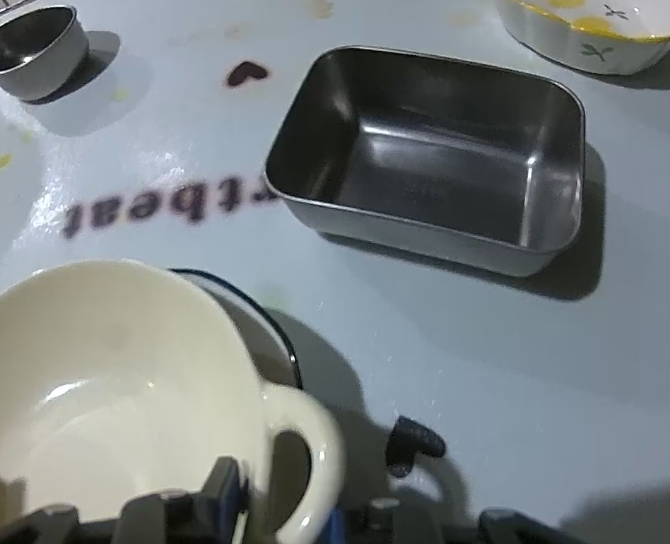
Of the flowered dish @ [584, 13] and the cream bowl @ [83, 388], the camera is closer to the cream bowl.
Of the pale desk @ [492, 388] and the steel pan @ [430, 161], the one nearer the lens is the pale desk.
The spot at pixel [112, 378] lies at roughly 19.9cm from the camera.
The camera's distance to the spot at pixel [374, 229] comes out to 22.7cm.
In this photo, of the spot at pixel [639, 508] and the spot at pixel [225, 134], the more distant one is the spot at pixel [225, 134].
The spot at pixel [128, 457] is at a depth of 18.3cm.
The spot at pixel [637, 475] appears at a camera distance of 18.9cm.
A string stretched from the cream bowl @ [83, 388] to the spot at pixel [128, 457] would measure 3.9cm.
